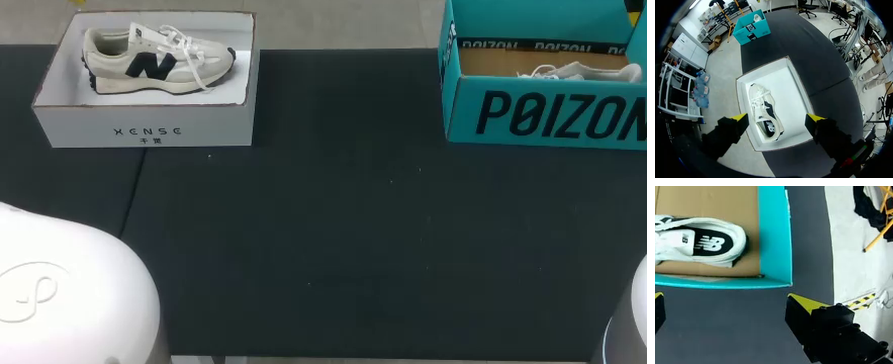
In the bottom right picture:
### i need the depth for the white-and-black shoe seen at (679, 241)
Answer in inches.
10.1 inches.

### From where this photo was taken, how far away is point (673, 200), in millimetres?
315 millimetres.

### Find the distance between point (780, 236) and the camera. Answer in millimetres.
294 millimetres.

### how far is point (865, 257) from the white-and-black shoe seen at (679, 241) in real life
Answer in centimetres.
182.3 centimetres.

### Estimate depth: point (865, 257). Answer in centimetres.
166.1 centimetres.

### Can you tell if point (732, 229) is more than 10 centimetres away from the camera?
Yes.

